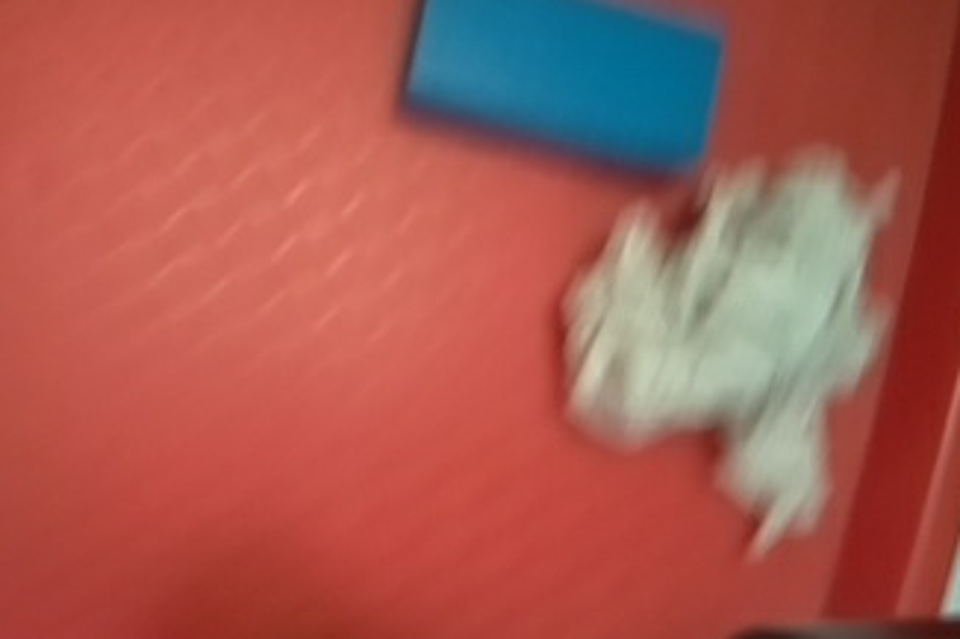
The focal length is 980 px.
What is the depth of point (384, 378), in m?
0.204
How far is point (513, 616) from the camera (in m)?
0.209
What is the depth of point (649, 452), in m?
0.208
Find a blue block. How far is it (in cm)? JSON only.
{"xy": [560, 63], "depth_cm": 19.2}
